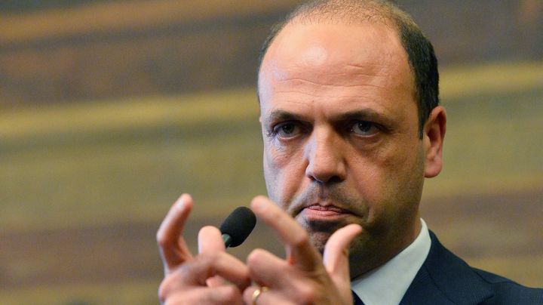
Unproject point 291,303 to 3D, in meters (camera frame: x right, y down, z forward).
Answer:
(0.04, 0.30, 3.39)

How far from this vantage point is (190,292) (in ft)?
11.6

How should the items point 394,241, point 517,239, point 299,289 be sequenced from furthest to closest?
point 517,239 > point 394,241 > point 299,289

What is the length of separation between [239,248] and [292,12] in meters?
4.47

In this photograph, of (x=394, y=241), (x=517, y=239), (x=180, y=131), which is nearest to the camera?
(x=394, y=241)

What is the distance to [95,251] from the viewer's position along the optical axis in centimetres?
1064

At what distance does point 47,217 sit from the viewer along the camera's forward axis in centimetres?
1090

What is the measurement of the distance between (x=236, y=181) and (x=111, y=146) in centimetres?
101

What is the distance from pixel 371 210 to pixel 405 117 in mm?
347

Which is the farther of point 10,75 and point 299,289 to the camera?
point 10,75

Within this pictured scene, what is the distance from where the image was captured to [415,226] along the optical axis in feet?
17.5

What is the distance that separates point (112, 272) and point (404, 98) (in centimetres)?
563

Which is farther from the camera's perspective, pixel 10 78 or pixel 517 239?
pixel 10 78

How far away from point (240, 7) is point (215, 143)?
2.78ft

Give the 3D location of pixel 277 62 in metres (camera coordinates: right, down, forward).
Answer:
(0.02, -0.28, 5.28)

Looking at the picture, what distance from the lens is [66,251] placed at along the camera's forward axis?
10734 millimetres

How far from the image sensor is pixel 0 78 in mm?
11227

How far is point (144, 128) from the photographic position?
10.9 m

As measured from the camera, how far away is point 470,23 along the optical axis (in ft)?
30.6

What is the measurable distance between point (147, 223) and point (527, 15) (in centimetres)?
281

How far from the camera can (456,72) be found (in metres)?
9.49

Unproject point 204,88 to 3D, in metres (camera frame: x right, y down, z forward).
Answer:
(-0.42, -0.40, 10.67)

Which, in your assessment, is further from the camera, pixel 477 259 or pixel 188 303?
pixel 477 259
